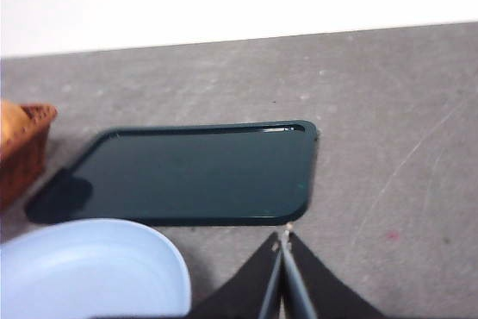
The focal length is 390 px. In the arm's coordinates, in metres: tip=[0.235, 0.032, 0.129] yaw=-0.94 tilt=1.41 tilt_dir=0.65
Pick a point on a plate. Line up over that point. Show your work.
Plate: pixel (71, 272)
Where the gripper would land: below the picture
Error right in the picture ≈ -0.179 m
Error up in the picture ≈ 0.131 m
Picture right, in the arm's axes = (cos(yaw), sin(yaw)) = (cos(-0.94), sin(-0.94)) = (0.590, -0.808)
Picture up, in the arm's axes = (-sin(yaw), cos(yaw)) = (0.808, 0.590)
Move = error right × picture right + error up × picture up = -0.179 × (0.590, -0.808) + 0.131 × (0.808, 0.590) = (0.000, 0.222) m
Goal = tip + move = (0.235, 0.032) + (0.000, 0.222) = (0.235, 0.254) m
Length of the move = √(0.000² + 0.222²) = 0.222 m
Lined up to begin with (within 0.02 m)? 0.222 ≥ 0.02, so no
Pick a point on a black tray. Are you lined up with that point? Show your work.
Black tray: pixel (244, 172)
Where the gripper would land: below the picture
Error right in the picture ≈ -0.048 m
Error up in the picture ≈ 0.227 m
Picture right, in the arm's axes = (cos(yaw), sin(yaw)) = (cos(-0.94), sin(-0.94)) = (0.590, -0.808)
Picture up, in the arm's axes = (-sin(yaw), cos(yaw)) = (0.808, 0.590)
Move = error right × picture right + error up × picture up = -0.048 × (0.590, -0.808) + 0.227 × (0.808, 0.590) = (0.155, 0.173) m
Goal = tip + move = (0.235, 0.032) + (0.155, 0.173) = (0.390, 0.205) m
Length of the move = √(0.155² + 0.173²) = 0.232 m
Lined up (within 0.02 m)? 0.232 ≥ 0.02, so no
